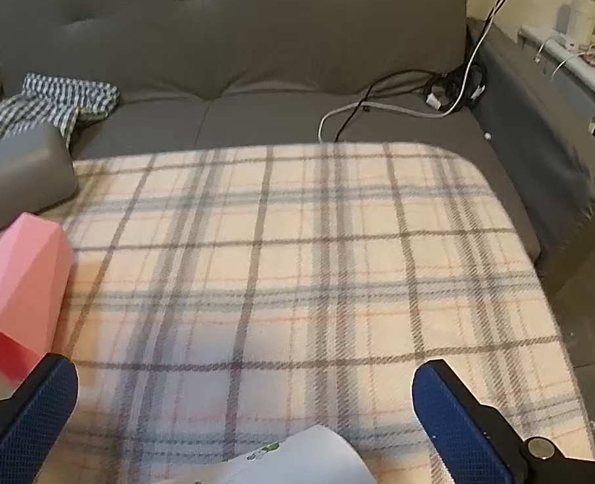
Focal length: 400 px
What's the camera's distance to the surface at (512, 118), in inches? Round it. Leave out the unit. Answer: 26
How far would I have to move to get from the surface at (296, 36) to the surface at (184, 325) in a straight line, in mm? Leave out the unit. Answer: 741
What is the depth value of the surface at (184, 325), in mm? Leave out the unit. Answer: 225
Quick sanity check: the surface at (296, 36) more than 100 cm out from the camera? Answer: No
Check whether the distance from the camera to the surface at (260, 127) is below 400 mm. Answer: No
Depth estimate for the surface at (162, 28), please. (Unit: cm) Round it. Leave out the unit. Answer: 76
